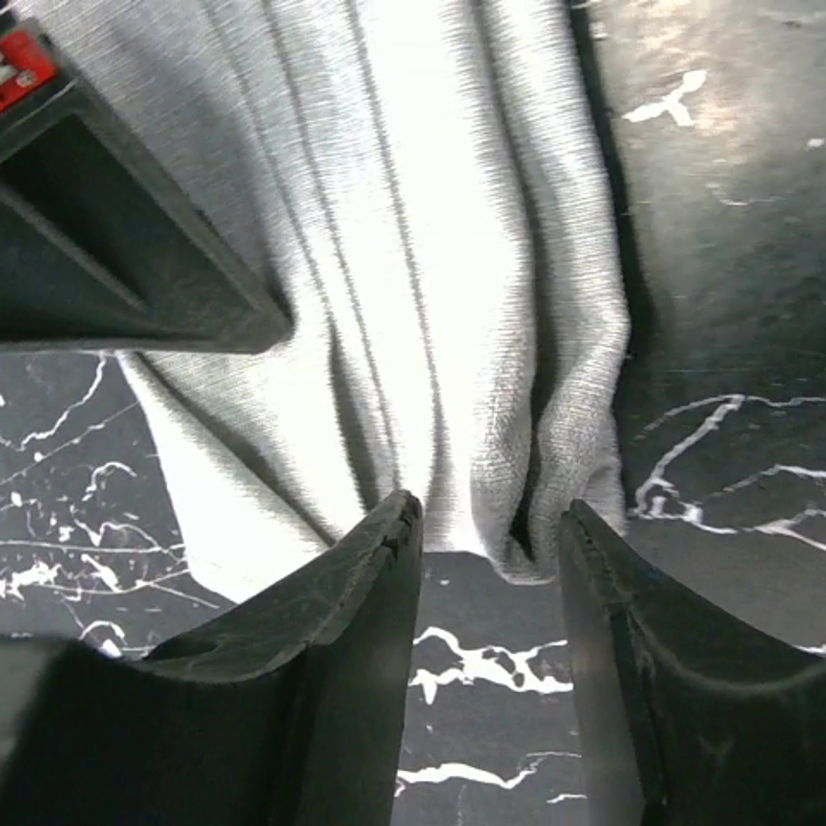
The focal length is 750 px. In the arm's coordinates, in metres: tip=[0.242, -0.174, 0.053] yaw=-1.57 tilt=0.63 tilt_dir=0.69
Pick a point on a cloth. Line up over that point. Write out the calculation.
Cloth: pixel (369, 128)
Where the gripper would land: (549, 443)
Offset right in the image ~ -0.048 m
Offset up in the image ~ 0.070 m
Image right, in the arm's axes = (cos(yaw), sin(yaw)) = (cos(-1.57), sin(-1.57)) = (0.001, -1.000)
Image up, in the arm's axes = (-sin(yaw), cos(yaw)) = (1.000, 0.001)
Move = offset right * image right + offset up * image up = -0.048 * (0.001, -1.000) + 0.070 * (1.000, 0.001) = (0.070, 0.048) m
New position = tip + move = (0.242, -0.174) + (0.070, 0.048) = (0.312, -0.126) m
Distance to move = sqrt(0.070**2 + 0.048**2) = 0.085 m
Lined up before the move (within 0.02 m)? 0.085 >= 0.02, so no
